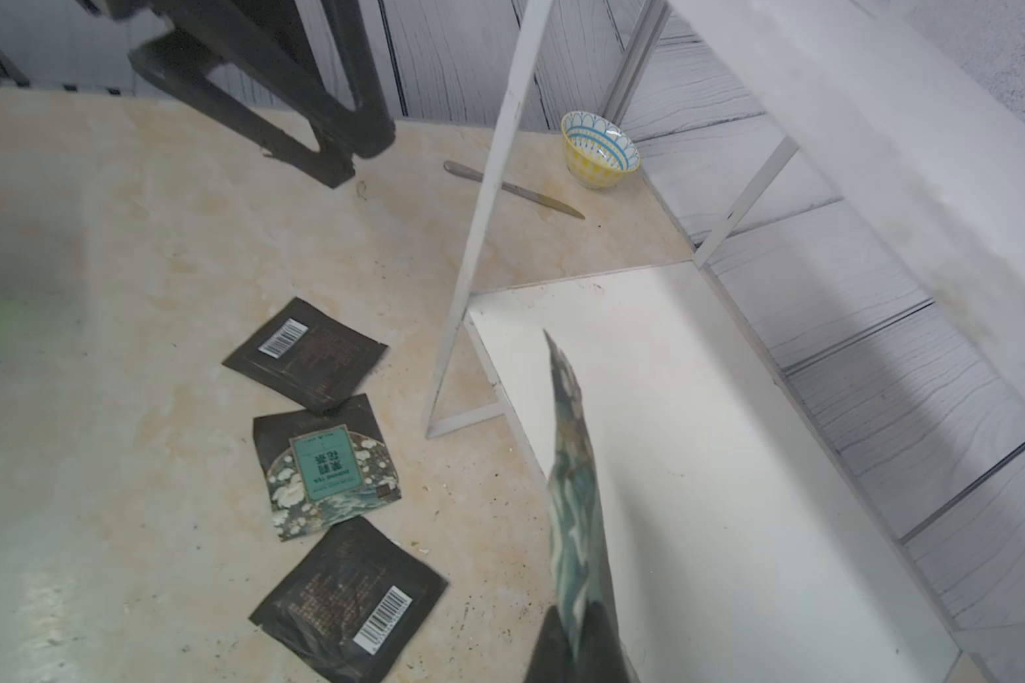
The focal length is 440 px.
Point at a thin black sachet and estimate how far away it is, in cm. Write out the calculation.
Position in the image: (351, 603)
Endpoints: (300, 563), (405, 645)
Span in pixels = √((405 - 300)² + (645 - 563)²) = 133 px
Physical span ≈ 8.4 cm
Distance = focal length × physical span / span in pixels = 440 × 8.4 / 133 = 27.8 cm
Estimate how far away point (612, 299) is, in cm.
28.8
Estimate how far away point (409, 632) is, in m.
0.29
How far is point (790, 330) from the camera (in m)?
0.59
